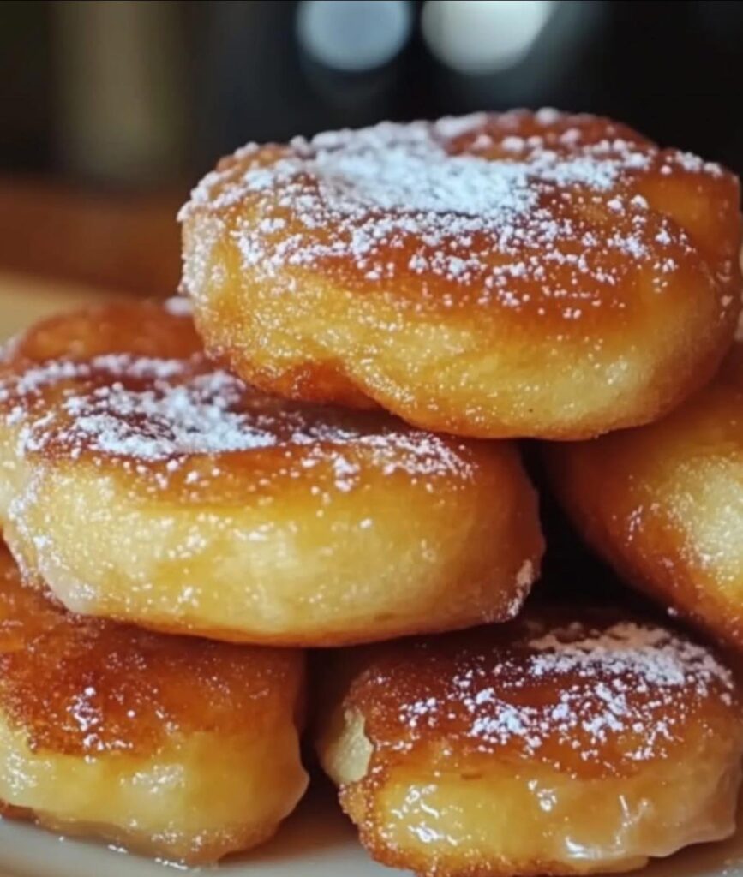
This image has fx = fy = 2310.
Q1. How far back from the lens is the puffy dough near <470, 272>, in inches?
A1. 11.7 in

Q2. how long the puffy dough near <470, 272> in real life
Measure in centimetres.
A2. 7.3 cm

